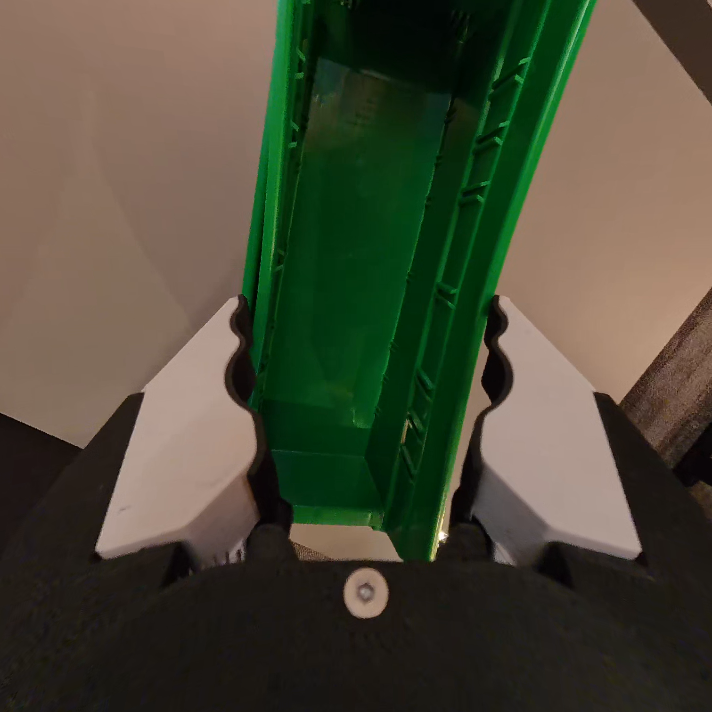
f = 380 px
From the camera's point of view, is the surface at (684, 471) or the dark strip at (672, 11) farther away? the surface at (684, 471)
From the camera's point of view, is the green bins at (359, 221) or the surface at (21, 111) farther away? the surface at (21, 111)
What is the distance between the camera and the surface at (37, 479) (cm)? I'd estimate 36.1cm.
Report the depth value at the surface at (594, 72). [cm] Somewhere near 29.6cm.
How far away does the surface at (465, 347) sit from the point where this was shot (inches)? The surface at (465, 347) sits about 5.9in away.
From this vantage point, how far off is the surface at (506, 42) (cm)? Somewhere near 14.9cm.
